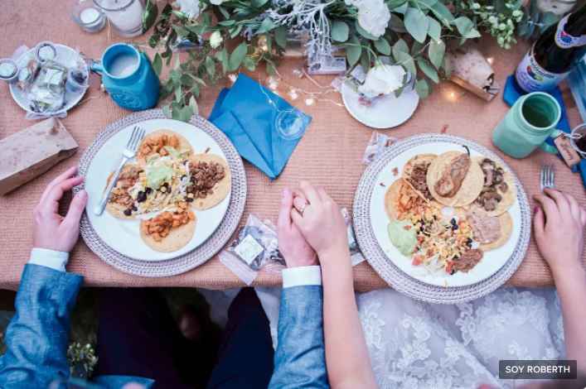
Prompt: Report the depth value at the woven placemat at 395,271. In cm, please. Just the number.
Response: 96.4

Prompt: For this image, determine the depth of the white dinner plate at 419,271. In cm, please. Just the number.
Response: 95.9

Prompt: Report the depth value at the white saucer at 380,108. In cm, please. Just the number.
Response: 104.9

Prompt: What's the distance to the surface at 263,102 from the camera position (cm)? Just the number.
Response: 105.5

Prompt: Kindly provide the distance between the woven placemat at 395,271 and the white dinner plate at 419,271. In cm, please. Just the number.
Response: 4.3

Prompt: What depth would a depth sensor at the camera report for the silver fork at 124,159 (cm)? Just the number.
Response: 101.0

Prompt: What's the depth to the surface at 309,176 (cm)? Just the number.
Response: 103.4

